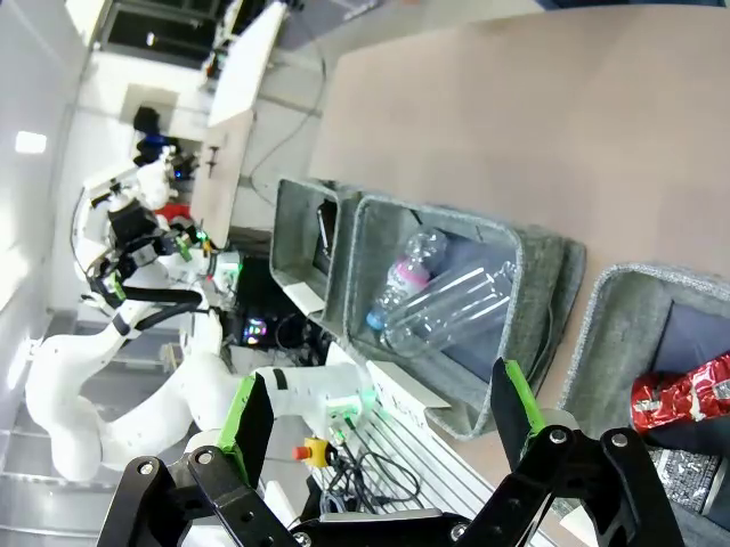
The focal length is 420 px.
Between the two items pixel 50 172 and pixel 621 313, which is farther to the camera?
pixel 50 172

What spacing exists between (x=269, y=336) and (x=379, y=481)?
1.586m

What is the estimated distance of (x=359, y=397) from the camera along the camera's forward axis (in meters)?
0.884

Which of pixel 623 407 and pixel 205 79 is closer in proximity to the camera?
pixel 623 407

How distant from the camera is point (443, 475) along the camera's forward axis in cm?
66.4

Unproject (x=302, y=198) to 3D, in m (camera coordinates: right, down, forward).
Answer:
(-0.106, -0.170, 0.794)

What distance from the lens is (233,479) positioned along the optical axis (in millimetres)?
90

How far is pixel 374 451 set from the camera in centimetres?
82.5

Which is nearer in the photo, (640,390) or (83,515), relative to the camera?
(640,390)

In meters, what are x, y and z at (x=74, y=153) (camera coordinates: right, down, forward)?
(-3.313, -1.558, 3.920)

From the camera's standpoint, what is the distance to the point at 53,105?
3145 mm

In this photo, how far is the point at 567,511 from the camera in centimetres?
27.6

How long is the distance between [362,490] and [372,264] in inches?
21.74

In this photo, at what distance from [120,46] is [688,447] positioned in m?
5.513

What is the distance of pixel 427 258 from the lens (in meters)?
0.531

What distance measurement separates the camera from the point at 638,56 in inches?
11.73

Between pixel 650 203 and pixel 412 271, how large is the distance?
11.90 inches

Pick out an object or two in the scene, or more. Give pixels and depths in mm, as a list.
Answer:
- red can (684, 393): 224 mm
